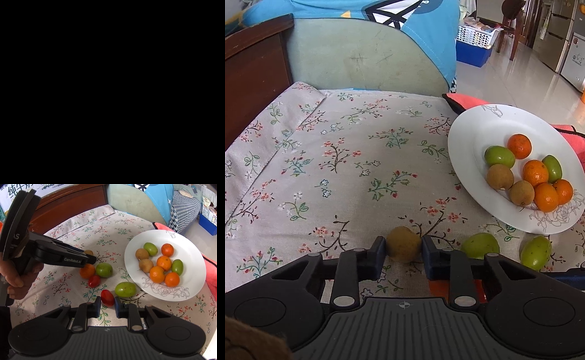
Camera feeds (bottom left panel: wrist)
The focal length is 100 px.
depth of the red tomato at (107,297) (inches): 5.4
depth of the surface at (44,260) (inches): 3.9
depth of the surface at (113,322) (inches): 6.0
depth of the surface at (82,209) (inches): 14.5
